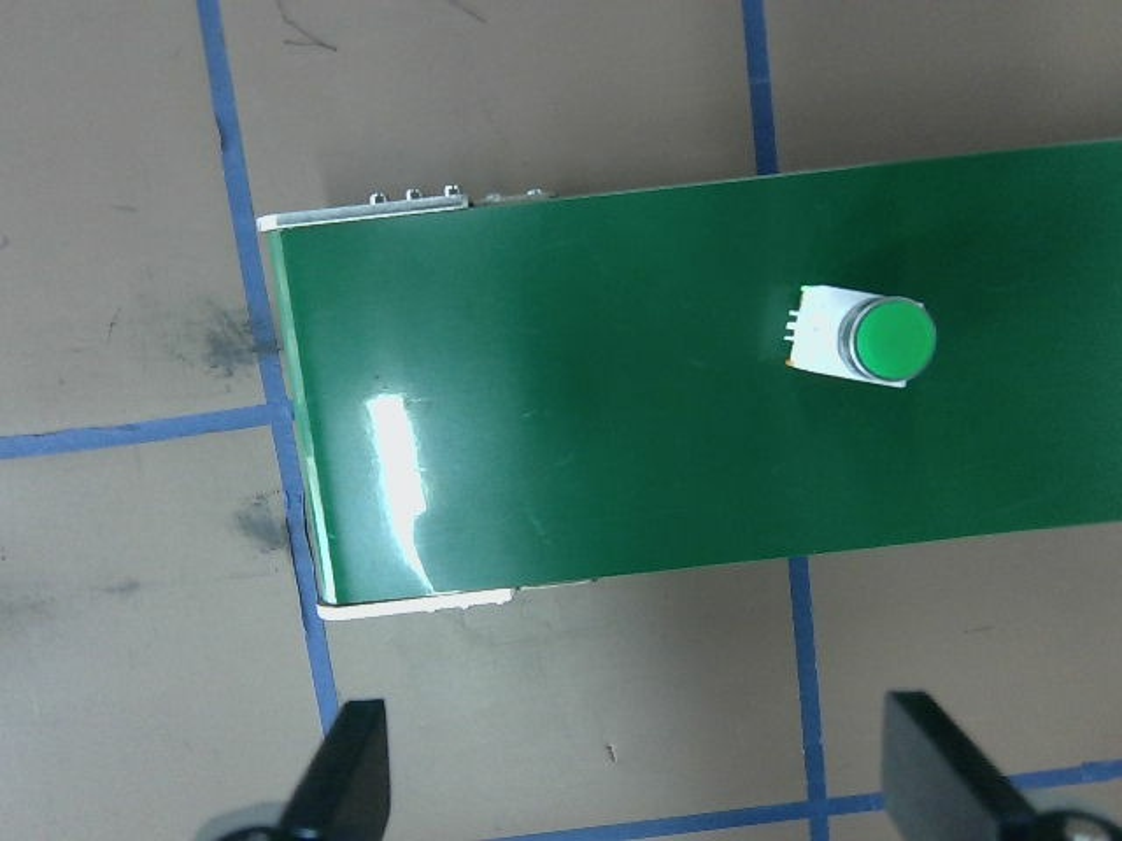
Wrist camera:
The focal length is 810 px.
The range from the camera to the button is 26.8 centimeters.
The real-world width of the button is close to 2.7 centimeters.
